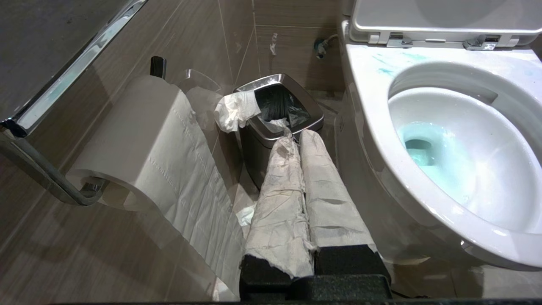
From the camera's viewpoint, the farther of point (134,248) and point (518,104) is point (518,104).
The distance between the camera and point (105,243) comes out to 31 cm.
In this photo, of point (184,126) and point (204,98), the more distant one is point (204,98).
From the lens, point (299,66) is about 107 cm away.
